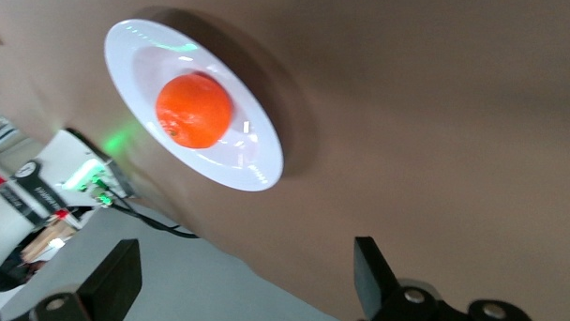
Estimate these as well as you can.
Which lateral direction should the end effector move to line up with the plate near [148, 53]? Return JSON.
Answer:
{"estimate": "left"}
If someone slid the plate near [148, 53] over to the orange near [193, 106], would it travel up or down in the frame? Return JSON.
Answer:
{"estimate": "down"}
Would the gripper be moving away from the orange near [193, 106] if it traveled left? Return JSON.
Answer:
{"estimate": false}
